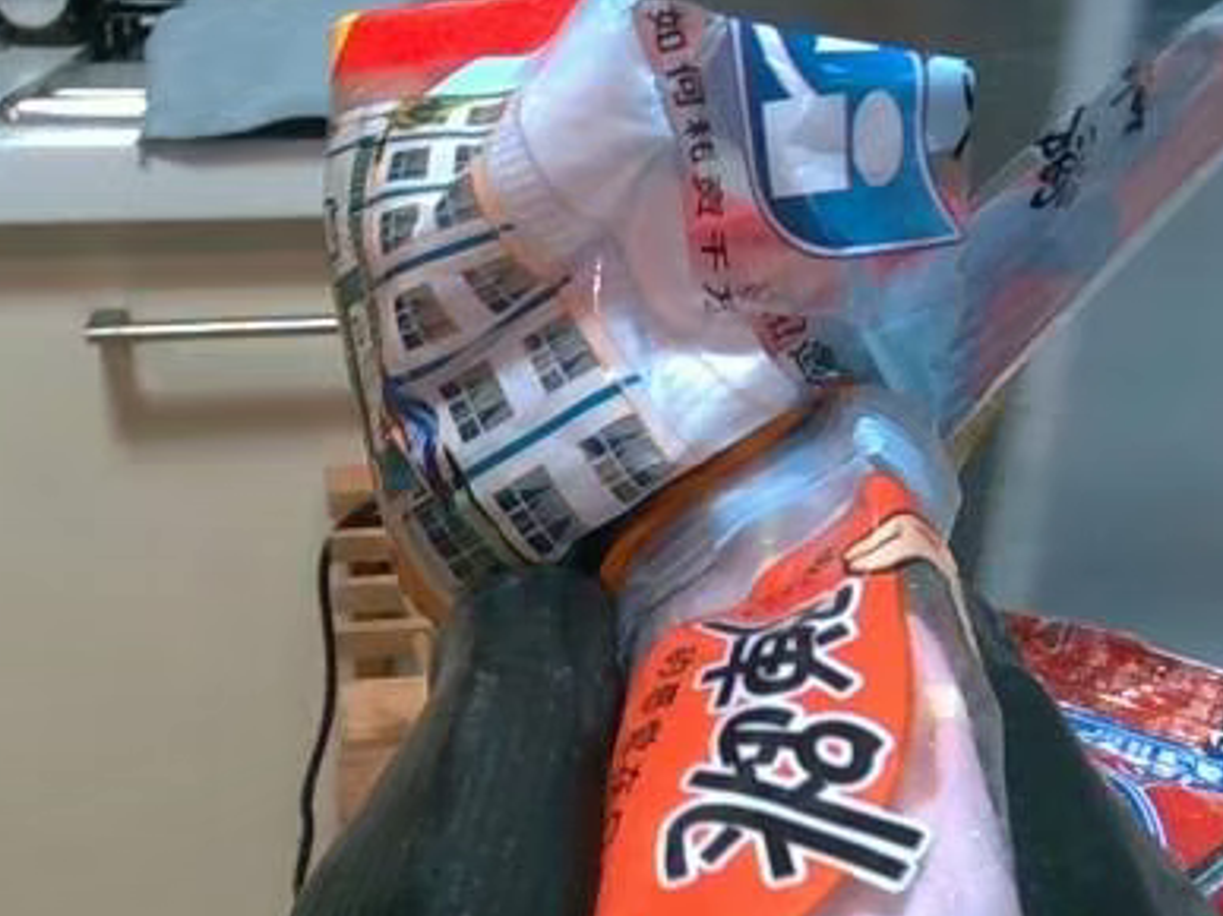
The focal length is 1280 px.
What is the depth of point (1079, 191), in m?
0.094
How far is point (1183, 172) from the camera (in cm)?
9.6
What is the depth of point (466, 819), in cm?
6.4
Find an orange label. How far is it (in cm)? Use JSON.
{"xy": [766, 718], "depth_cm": 6.5}
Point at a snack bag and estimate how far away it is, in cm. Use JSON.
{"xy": [633, 219], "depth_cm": 8.0}
